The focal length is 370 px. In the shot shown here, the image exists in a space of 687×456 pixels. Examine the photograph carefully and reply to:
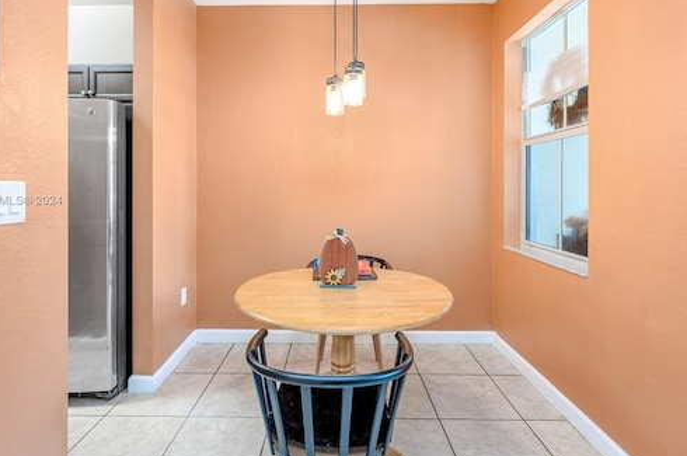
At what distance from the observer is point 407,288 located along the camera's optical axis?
1919mm

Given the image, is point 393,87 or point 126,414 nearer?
point 126,414

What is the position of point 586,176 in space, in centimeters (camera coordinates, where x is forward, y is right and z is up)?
(210, 136, 30)

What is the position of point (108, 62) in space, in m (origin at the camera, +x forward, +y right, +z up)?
(2.90, -1.96, 1.39)

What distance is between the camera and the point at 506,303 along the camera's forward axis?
293 cm

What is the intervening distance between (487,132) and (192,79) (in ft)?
8.08

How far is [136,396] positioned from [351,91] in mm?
2233

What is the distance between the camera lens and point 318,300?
5.55ft

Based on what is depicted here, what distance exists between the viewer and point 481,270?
3153mm

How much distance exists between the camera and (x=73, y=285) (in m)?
2.14

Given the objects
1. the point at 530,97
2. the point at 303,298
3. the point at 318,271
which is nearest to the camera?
the point at 303,298

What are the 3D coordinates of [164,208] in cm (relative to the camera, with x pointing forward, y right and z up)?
(246, -122, 14)

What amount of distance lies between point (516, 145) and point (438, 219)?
84 centimetres

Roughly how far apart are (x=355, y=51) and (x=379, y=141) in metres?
0.74

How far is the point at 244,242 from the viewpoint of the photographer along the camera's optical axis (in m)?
3.08

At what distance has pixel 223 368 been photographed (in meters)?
2.67

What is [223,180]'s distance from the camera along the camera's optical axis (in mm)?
3027

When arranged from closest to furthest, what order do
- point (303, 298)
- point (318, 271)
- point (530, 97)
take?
point (303, 298) < point (318, 271) < point (530, 97)

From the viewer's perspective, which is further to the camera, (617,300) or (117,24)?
(117,24)

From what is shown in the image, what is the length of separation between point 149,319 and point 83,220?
0.72 metres

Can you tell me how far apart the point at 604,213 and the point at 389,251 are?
1.58 metres

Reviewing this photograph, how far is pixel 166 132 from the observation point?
2.42 m
